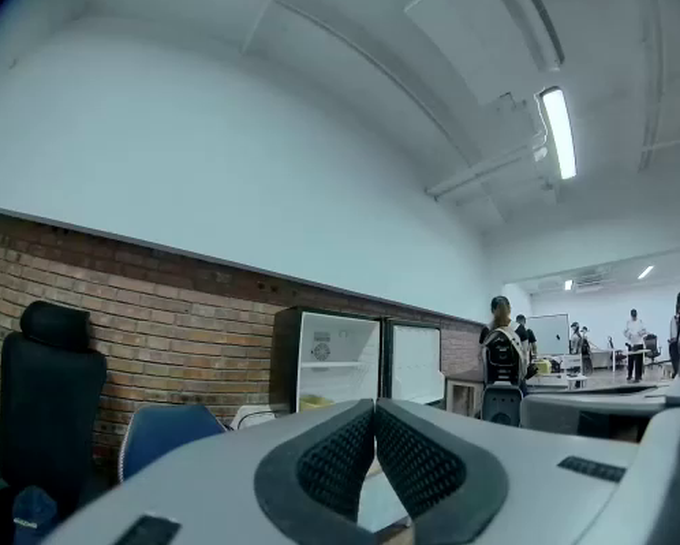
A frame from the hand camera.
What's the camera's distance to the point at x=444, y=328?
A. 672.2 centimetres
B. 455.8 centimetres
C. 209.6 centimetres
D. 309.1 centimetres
C
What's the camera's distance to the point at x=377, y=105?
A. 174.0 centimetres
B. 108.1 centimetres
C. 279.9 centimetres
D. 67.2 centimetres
A
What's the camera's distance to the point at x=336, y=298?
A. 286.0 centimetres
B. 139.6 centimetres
B
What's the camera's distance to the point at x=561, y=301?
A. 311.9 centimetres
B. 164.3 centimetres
A
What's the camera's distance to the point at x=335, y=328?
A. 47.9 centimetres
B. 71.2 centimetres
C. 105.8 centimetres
C
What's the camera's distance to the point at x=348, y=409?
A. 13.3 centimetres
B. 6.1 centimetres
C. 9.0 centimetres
C
